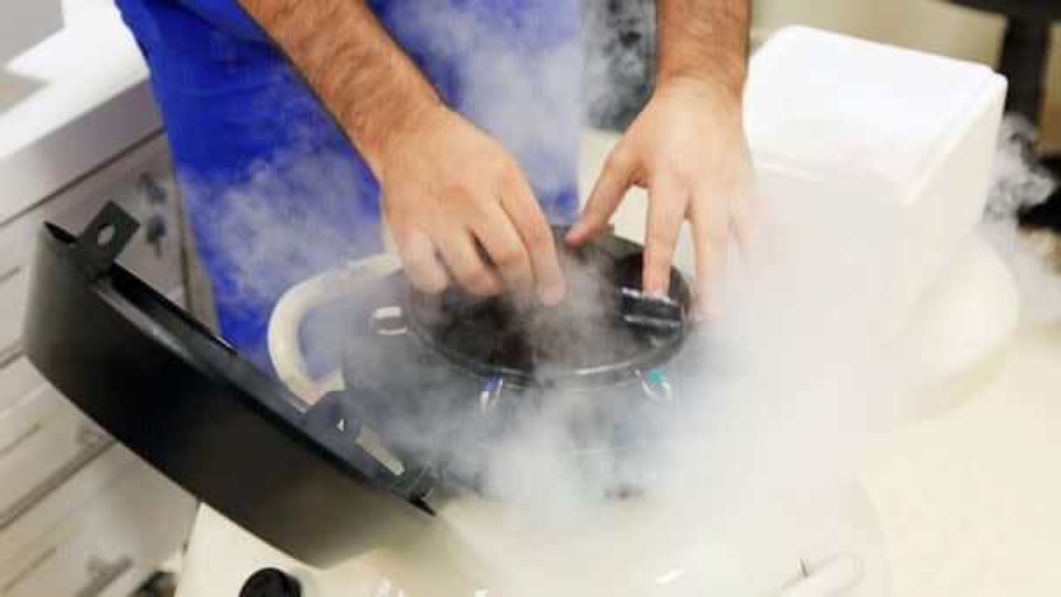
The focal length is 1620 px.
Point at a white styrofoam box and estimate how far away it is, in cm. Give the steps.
Pixel: (880, 142)
Opposite edges: (772, 41), (971, 226)
Apparent size = √((971 - 772)² + (226 - 41)²) = 272 px
Real size ≈ 27.8 cm
Depth = focal length × real size / apparent size = 1620 × 27.8 / 272 = 165.6 cm
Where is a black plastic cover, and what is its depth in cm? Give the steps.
Pixel: (205, 407)
Opposite edges: (34, 271), (386, 543)
Apparent size = √((386 - 34)² + (543 - 271)²) = 445 px
Real size ≈ 27.6 cm
Depth = focal length × real size / apparent size = 1620 × 27.6 / 445 = 100.5 cm
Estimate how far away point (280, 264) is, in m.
1.70
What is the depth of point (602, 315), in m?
1.20
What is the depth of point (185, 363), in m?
0.97
